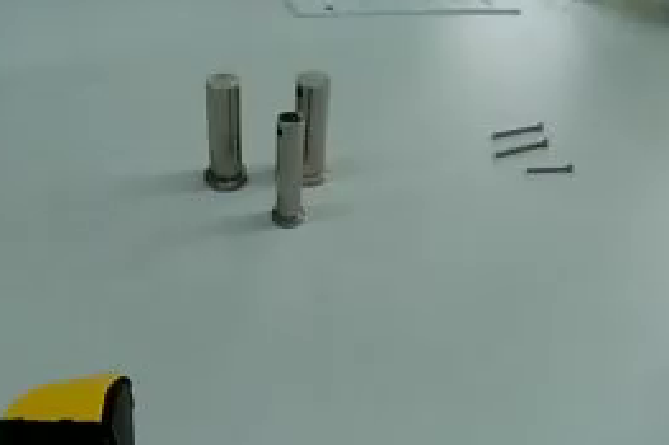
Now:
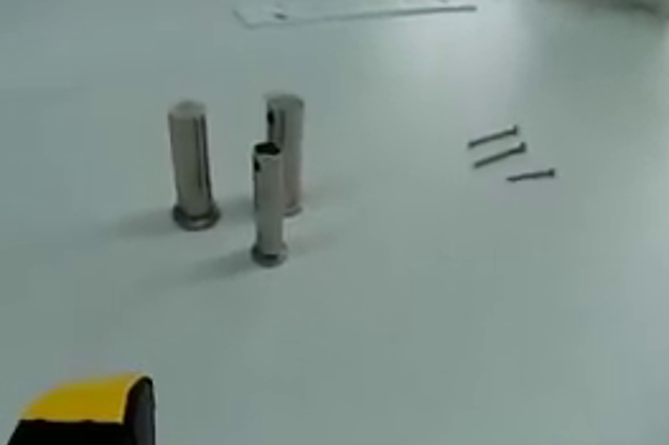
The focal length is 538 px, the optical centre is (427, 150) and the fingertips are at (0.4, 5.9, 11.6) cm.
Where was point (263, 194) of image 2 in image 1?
[284, 160]
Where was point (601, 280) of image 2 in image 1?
[607, 275]
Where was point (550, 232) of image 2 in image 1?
[568, 225]
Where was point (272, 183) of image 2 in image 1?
[292, 149]
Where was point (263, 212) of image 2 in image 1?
[283, 177]
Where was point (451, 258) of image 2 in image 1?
[461, 239]
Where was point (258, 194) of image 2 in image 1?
[279, 160]
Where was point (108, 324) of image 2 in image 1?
[126, 282]
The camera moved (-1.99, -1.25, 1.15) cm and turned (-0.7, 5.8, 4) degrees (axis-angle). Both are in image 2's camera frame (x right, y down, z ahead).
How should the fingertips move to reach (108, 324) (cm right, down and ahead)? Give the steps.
Match in image 1: (126, 282)
Lens distortion: too large to triangulate
Depth ≈ 19.9 cm
Right of the camera ≈ -14.2 cm
Down from the camera ≈ 7.7 cm
Offset = (right, down, depth) - fingertips = (-14.2, 7.7, 19.9) - (0.4, 5.9, 11.6) = (-14.6, 1.8, 8.3) cm
Is that point where the fingertips would close? no
